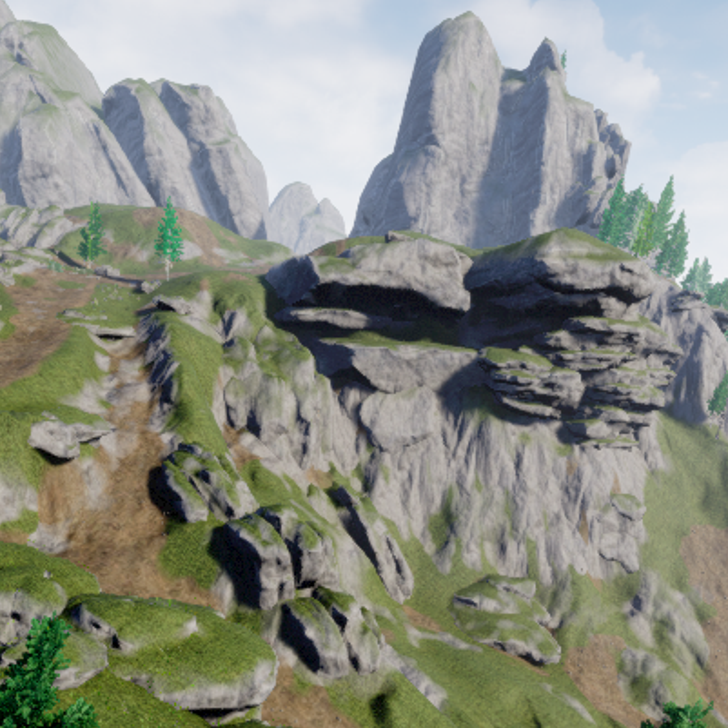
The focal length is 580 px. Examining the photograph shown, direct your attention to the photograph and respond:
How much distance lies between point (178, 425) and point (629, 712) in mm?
51337

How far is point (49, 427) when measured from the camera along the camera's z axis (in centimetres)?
3928

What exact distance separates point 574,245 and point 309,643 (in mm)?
58566

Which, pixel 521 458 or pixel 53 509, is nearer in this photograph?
pixel 53 509

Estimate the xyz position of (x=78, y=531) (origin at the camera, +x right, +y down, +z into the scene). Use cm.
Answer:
(-2011, 1179, 3848)

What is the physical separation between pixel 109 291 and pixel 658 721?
78040 millimetres

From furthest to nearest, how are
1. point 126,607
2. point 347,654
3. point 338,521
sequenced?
1. point 338,521
2. point 347,654
3. point 126,607

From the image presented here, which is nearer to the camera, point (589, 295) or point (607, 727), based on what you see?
point (607, 727)

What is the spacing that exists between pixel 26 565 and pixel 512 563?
181ft

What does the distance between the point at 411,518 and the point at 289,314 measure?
29530 millimetres

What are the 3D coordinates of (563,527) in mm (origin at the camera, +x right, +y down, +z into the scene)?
(24178, 20172, 71262)

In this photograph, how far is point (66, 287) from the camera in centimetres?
7174

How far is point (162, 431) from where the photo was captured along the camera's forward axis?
1919 inches

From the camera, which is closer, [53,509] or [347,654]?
[347,654]

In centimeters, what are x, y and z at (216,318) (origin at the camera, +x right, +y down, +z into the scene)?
(-1847, -544, 7218)

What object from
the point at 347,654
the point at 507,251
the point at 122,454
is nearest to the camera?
the point at 347,654

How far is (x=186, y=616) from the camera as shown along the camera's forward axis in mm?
25446

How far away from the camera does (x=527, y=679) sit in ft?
174

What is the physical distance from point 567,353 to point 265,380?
124ft

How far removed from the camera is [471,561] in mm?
66376

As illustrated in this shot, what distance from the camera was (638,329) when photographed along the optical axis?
76.4 meters

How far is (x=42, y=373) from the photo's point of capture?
4713cm

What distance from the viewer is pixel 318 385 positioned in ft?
233
